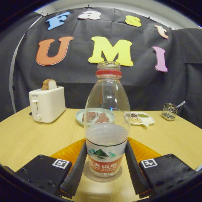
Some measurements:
> What's the distance from my viewpoint to point (x=100, y=75)? (in cm) Number only.
10.5
> I'd like the distance from the camera to the orange mat at (x=66, y=153). (in cm) Number only.
9.2
> Distance from the white toaster at (x=47, y=104) to point (x=69, y=122)? (in cm) Number only.
14.1
> distance from point (x=164, y=146) to the plate at (x=80, y=115)? (in cm) Number only.
41.6
> Estimate the distance between the camera and the bottle at (x=107, y=120). (in cm) Number only.
9.7
> For this photo, is the plate at (x=80, y=115) or the white toaster at (x=47, y=104) closer to the camera?
white toaster
> How far from the orange mat at (x=66, y=153) is the bottle at (x=107, y=120)? (in cm) Number only.
7.1
